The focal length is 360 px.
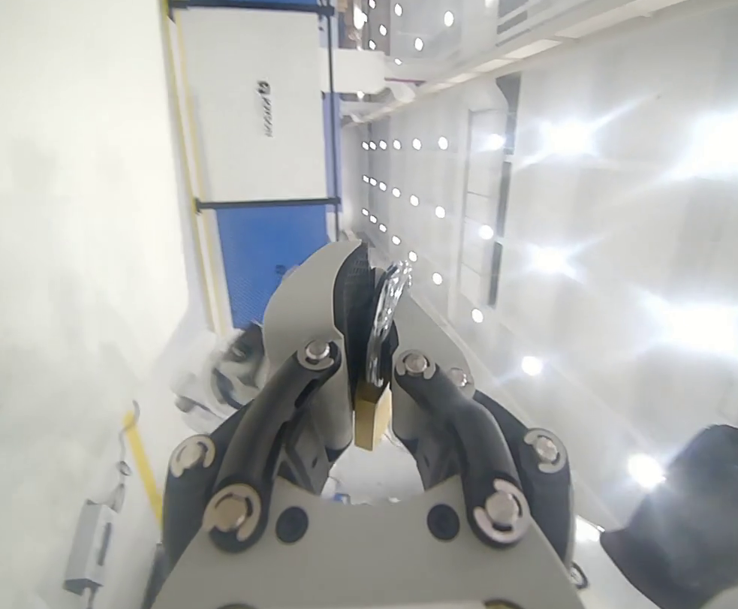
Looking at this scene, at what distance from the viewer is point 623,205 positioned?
6308 mm

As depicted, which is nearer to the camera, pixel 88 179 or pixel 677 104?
pixel 88 179

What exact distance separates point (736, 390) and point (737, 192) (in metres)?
3.234

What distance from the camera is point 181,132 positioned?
9.145ft

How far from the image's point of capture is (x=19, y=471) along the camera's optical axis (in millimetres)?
254

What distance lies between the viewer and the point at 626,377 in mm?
6941

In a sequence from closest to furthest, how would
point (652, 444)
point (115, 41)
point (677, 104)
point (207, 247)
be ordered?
point (115, 41)
point (207, 247)
point (677, 104)
point (652, 444)

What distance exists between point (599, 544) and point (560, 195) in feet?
27.227

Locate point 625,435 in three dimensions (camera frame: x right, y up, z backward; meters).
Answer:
(5.234, -2.705, -7.160)

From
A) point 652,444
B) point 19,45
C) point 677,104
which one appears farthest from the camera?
point 652,444

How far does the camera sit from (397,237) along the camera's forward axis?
39.927ft

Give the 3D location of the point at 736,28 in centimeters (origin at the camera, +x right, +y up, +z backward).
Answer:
(533.7, 397.9, -422.1)

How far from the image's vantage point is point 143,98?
19.34 inches

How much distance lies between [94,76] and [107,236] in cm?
17.3

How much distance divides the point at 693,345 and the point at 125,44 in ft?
26.723

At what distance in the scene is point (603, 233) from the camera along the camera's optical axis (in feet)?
22.020

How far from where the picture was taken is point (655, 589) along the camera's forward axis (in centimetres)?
42.3

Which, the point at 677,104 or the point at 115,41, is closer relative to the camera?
the point at 115,41

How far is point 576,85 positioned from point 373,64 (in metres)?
5.275

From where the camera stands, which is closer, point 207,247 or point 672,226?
point 207,247

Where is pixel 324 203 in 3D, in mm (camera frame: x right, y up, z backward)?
(-384, 873, -3081)

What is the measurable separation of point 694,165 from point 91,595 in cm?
813.1

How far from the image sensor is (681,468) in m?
0.476
